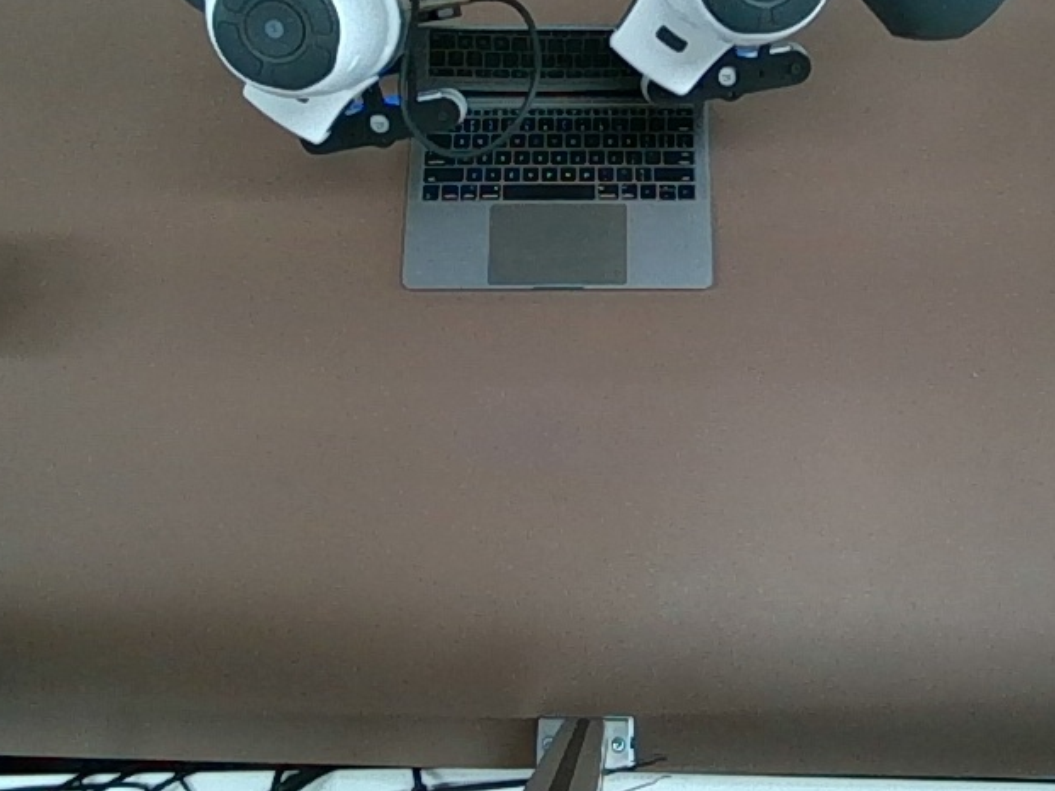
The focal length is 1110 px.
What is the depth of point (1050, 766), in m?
0.954
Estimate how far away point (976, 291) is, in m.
1.095
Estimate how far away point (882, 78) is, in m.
1.168
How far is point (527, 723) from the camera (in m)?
0.961
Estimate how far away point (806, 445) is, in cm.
104.3
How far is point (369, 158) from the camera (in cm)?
113.9
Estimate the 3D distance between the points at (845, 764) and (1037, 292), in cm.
47.6
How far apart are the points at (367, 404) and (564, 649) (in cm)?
29.0
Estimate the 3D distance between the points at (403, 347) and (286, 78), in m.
0.497
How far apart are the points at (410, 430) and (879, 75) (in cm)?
60.4
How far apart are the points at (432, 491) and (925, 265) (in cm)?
52.7
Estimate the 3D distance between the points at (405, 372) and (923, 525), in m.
0.506
